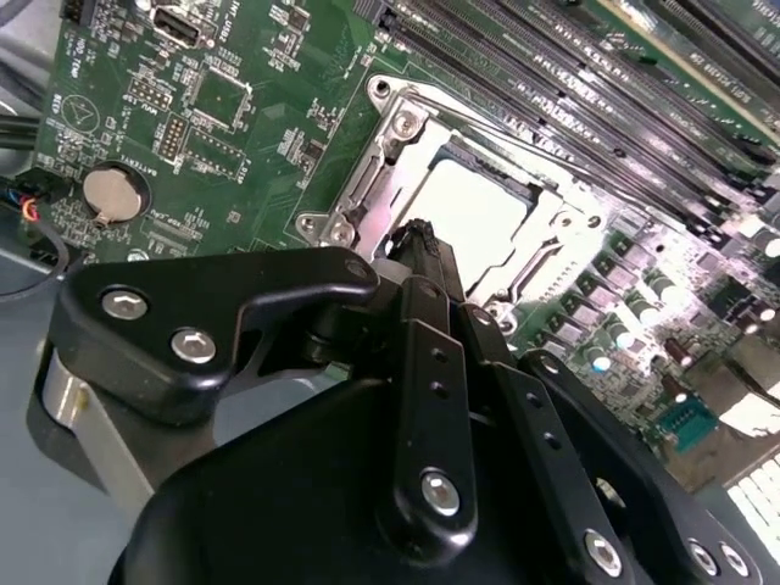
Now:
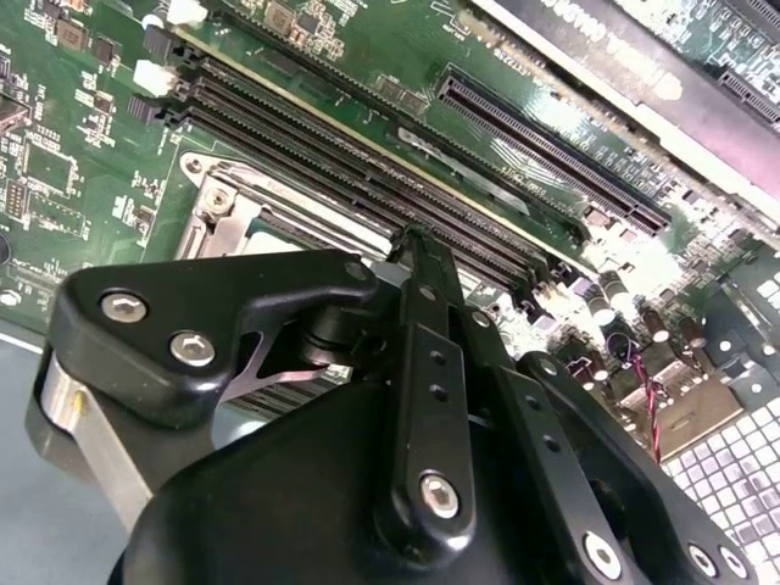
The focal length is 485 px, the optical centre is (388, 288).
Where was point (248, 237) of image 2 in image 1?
[430, 168]
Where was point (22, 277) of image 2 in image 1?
[156, 232]
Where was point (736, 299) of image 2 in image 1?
out of view
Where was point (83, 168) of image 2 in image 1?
[257, 97]
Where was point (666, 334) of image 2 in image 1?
out of view
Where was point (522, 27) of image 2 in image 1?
out of view
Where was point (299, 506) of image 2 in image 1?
on the gripper
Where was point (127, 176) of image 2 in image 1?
[304, 104]
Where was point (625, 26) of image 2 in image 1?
out of view
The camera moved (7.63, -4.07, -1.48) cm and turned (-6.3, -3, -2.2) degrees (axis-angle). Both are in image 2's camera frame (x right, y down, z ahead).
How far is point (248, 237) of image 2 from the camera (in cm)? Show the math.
Match in image 1: (430, 168)
Lens distortion: small
Without the rotation = (430, 168) rotated by (6.3, 3, 2.2) degrees = (463, 111)
Shift in x = 463 - 248 = 215 px
Pixels from centre = 463 - 388 = 75 px
Depth = (focal length * move right - pixels from centre * move ahead) / shift = (485 * 7.63 - 75 * (-1.48)) / 215 = (3700.55 - (-111)) / 215 = 3811.55 / 215 = 17.7 cm
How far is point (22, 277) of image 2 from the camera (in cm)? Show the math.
Match in image 1: (156, 232)
Lens distortion: small
Without the rotation = (156, 232) rotated by (6.3, 3, 2.2) degrees = (186, 171)
Shift in x = 186 - 22 = 164 px
Pixels from centre = 186 - 388 = -202 px
Depth = (focal length * move right - pixels from centre * move ahead) / shift = (485 * 7.63 - (-202) * (-1.48)) / 164 = (3700.55 - 298.96) / 164 = 3401.59 / 164 = 20.7 cm
